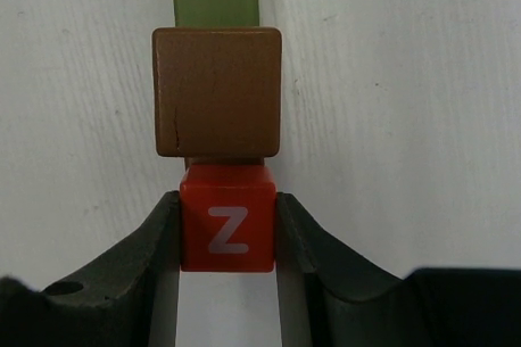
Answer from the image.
The straight-line distance between the gripper tips and the brown block located at [216, 74] is 6 cm.
The depth of the red-orange cube located at [225, 199] is 14 cm.
